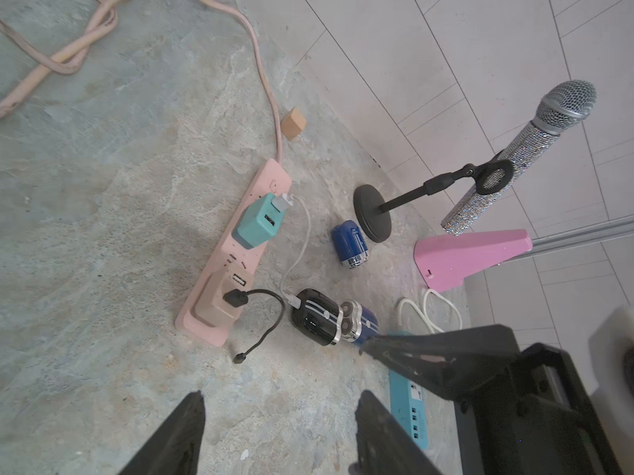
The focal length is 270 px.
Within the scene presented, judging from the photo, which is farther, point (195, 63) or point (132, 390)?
point (195, 63)

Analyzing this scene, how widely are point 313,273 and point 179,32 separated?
34.1 cm

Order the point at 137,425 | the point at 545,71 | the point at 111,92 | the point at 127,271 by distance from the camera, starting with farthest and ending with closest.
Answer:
the point at 545,71 > the point at 111,92 > the point at 127,271 > the point at 137,425

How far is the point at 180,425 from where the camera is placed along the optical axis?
68 mm

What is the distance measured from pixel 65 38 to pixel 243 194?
0.210 metres

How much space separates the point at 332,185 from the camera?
0.489 meters

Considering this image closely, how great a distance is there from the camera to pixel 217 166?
30.9 cm

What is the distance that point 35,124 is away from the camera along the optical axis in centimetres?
18.4

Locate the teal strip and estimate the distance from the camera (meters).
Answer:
(411,395), 0.414 meters

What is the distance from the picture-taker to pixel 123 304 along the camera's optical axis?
19.4 centimetres

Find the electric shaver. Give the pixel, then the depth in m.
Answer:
[317, 318], 0.315 m

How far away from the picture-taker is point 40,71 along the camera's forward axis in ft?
0.624

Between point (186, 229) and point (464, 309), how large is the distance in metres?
0.790

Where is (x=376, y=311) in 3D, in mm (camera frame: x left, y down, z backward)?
(-97, 120, -466)

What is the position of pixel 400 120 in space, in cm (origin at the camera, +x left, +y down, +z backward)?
(-18.0, -24.2, -63.6)

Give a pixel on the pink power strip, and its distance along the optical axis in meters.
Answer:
[208, 332], 0.228 meters

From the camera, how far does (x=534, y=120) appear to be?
0.403 m

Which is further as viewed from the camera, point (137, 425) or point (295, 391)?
point (295, 391)

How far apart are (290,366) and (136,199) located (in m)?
0.228

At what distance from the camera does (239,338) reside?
0.259 m
